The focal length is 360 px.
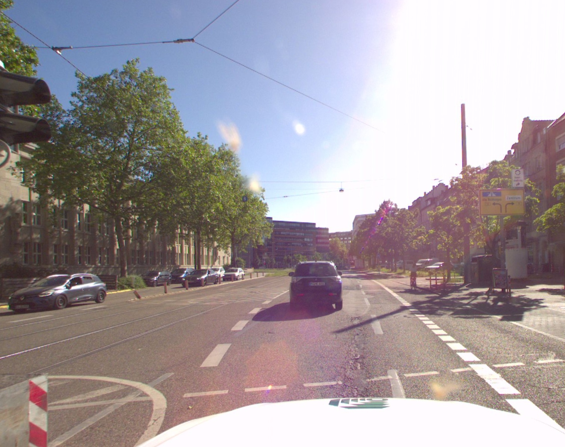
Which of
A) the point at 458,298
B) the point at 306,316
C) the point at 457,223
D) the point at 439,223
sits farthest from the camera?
the point at 439,223

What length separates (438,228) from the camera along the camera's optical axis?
24388 millimetres

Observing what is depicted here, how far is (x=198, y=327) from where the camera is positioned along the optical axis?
9.50 meters

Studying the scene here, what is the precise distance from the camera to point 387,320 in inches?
360

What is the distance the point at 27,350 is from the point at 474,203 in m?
20.3

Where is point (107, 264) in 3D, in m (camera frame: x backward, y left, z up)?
(-47.75, 19.96, -5.11)

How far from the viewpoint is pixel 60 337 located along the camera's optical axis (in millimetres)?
9528

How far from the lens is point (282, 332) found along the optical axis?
26.9ft

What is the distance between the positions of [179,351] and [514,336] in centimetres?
647

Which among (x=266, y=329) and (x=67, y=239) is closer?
(x=266, y=329)

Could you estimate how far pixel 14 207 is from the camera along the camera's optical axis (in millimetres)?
35494

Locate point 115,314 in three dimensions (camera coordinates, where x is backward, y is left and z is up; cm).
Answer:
(-1407, 571, -324)

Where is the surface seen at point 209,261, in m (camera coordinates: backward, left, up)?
(-80.53, 14.39, -8.05)

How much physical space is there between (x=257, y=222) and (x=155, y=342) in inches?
2181

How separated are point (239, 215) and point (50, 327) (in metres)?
37.5

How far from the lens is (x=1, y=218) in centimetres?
3412

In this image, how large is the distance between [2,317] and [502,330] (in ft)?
55.6

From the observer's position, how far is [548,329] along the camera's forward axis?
22.5ft

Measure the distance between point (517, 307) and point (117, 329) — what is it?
12.1 m

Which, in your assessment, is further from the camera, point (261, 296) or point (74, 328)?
point (261, 296)

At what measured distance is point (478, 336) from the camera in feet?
21.4

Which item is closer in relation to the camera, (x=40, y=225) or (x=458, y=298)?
(x=458, y=298)

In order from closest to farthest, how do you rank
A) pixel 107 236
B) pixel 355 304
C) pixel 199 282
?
pixel 355 304
pixel 199 282
pixel 107 236
